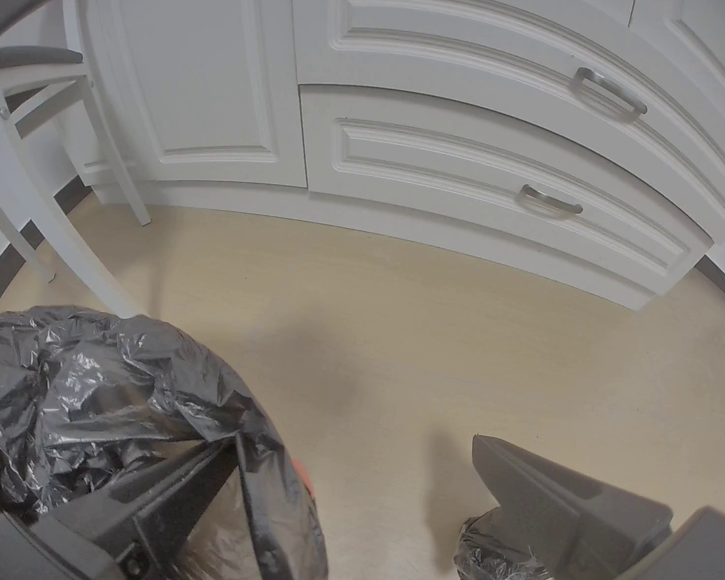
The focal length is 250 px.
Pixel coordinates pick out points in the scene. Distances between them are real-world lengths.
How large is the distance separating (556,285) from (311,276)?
19.37 inches

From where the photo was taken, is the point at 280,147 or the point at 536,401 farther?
the point at 280,147

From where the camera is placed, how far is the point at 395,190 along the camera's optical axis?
41.2cm

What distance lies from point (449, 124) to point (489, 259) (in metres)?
0.271

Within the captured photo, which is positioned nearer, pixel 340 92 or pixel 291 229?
pixel 340 92

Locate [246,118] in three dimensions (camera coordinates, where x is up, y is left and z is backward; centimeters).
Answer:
(28.6, 18.5, -35.4)

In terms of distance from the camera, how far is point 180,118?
0.358m

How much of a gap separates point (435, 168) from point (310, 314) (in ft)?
0.956

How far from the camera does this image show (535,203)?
0.355 metres

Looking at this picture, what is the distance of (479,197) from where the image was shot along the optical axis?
1.254 ft

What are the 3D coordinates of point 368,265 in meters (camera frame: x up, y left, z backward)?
(0.044, -0.011, -0.450)

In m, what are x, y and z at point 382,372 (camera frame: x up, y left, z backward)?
(-0.108, -0.027, -0.326)

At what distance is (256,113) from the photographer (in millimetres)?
347

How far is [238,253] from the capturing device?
0.452m

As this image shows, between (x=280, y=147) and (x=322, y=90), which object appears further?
(x=280, y=147)

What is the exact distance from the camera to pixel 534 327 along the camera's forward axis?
390mm

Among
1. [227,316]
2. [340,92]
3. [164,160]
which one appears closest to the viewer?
[340,92]

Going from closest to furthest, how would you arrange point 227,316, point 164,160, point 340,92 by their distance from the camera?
point 340,92 < point 227,316 < point 164,160

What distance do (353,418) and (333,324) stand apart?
0.455 feet

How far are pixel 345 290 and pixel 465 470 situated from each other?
12.11 inches

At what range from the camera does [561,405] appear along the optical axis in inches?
11.92

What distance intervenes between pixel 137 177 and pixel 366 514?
820 millimetres

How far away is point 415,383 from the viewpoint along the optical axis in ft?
1.044
